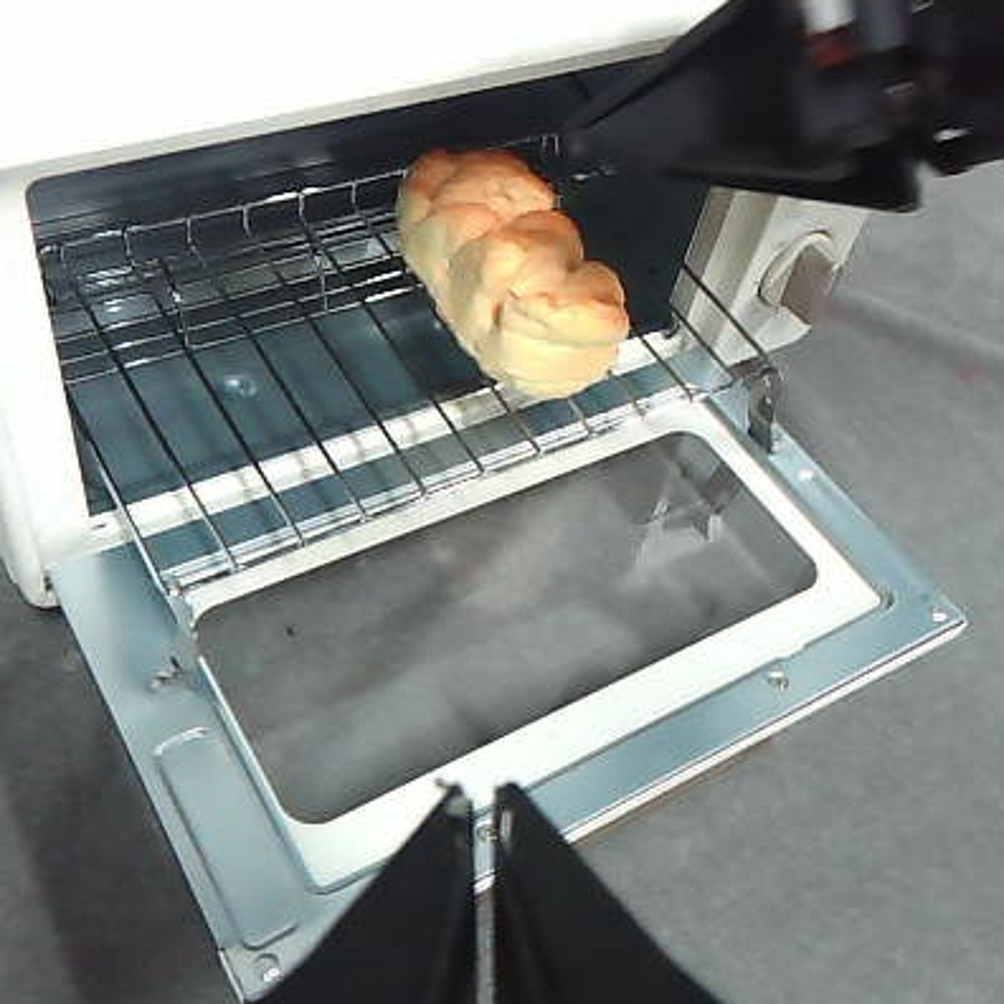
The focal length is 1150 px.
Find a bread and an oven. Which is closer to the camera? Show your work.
Bread: at (536, 313), depth ≈ 40.0 cm
Oven: at (356, 579), depth ≈ 45.1 cm
Depths: 40.0 < 45.1
Answer: bread
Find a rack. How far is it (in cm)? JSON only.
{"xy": [295, 333], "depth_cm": 48.7}
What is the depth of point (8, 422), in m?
0.319
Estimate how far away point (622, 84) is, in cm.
32.2
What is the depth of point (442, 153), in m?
0.430
